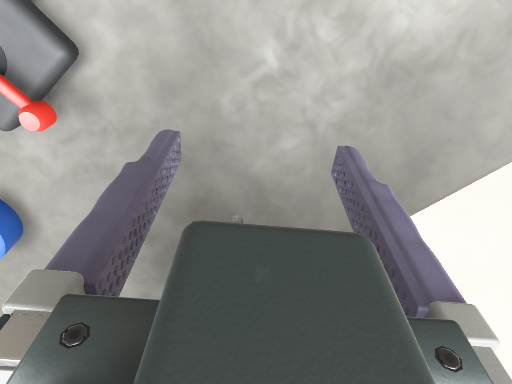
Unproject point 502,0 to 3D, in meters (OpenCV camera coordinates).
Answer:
(0.242, -0.188, 0.310)

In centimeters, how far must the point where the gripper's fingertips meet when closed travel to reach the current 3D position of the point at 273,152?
23.7

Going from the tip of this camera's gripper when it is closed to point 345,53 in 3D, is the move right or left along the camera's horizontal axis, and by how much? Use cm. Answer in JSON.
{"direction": "right", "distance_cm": 9.4}

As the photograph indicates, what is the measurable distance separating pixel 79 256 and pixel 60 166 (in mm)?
396

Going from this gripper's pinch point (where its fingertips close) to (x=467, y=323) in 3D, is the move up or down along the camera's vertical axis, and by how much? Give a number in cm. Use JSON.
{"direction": "down", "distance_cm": 5.2}

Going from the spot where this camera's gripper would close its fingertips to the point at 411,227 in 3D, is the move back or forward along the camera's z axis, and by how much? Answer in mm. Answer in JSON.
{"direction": "back", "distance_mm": 59}

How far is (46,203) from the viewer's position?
44.8 centimetres

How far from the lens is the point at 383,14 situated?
1.041 feet

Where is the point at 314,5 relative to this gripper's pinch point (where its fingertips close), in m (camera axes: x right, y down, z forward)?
(0.057, -0.165, 0.146)

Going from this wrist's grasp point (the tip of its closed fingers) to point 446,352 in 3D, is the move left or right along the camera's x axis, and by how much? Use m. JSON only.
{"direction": "right", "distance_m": 0.034}

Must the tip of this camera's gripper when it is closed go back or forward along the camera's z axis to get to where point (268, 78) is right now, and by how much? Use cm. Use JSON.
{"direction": "forward", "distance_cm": 18.5}

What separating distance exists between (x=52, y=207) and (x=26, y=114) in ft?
0.590

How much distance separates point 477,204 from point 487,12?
4.467 ft

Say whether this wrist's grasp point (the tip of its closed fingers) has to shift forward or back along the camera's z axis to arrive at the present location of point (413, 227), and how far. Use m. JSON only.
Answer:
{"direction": "back", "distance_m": 0.059}

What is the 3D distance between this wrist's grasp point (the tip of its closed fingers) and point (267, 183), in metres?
0.260

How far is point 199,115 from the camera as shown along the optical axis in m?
0.376

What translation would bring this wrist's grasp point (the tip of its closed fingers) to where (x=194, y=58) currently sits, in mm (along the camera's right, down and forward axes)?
(-68, -124, 174)

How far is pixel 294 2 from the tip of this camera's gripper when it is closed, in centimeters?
22.4

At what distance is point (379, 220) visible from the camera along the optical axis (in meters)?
0.111

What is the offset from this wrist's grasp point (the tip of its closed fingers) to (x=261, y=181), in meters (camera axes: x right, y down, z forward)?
(0.006, 0.007, 0.257)
